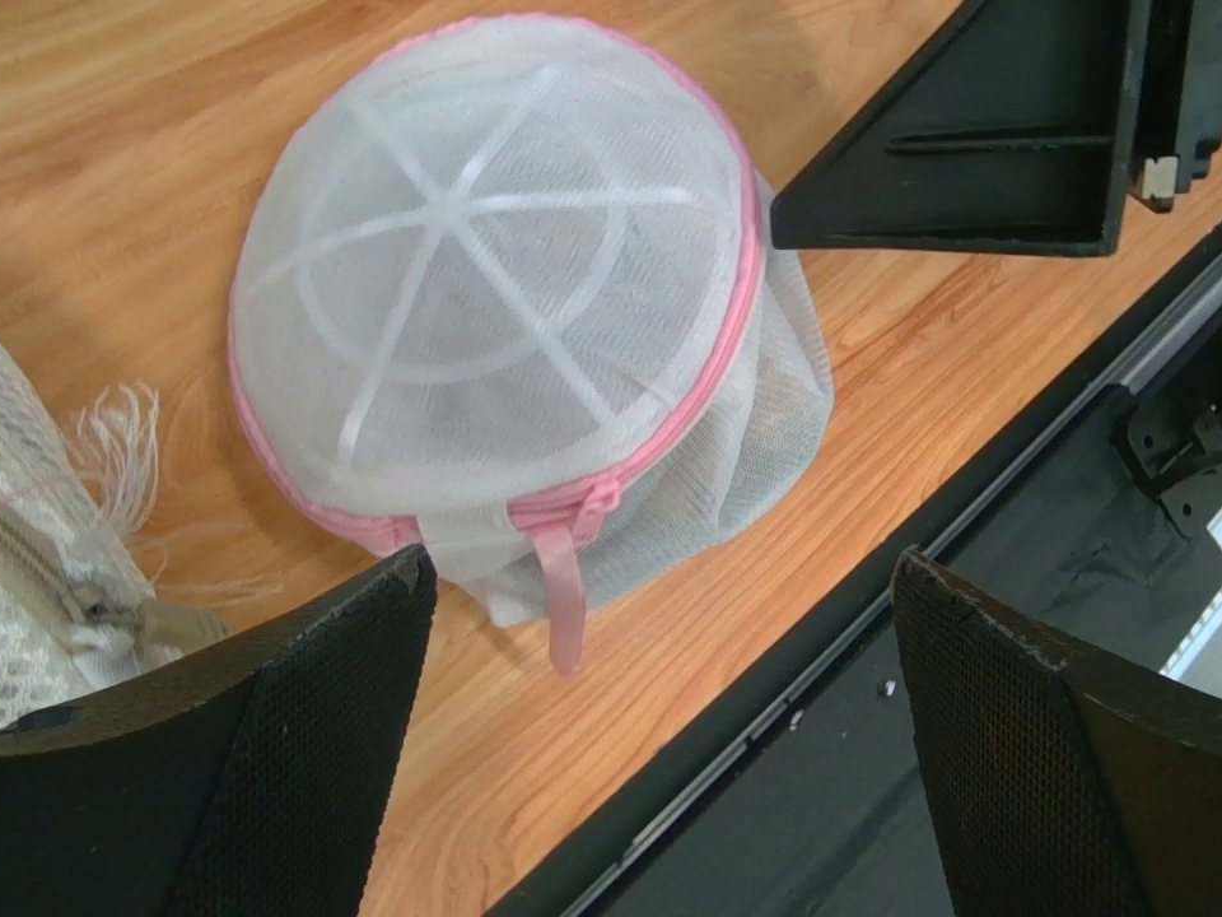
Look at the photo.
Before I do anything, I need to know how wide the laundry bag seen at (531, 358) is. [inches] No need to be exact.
6 in
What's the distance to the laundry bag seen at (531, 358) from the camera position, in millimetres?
201 mm
